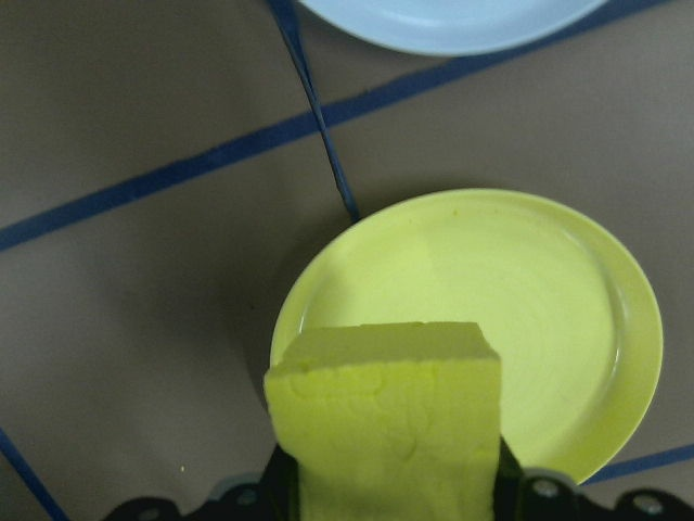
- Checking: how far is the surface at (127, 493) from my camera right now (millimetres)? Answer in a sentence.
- The distance from the camera to the surface at (127, 493) is 307 millimetres.
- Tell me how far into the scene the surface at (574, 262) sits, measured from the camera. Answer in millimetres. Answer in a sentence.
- The depth of the surface at (574, 262) is 241 millimetres.
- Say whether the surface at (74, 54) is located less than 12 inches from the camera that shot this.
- yes
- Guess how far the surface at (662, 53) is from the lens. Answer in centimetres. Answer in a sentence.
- In this image, the depth of the surface at (662, 53) is roughly 21 centimetres.
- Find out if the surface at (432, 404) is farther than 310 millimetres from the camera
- no
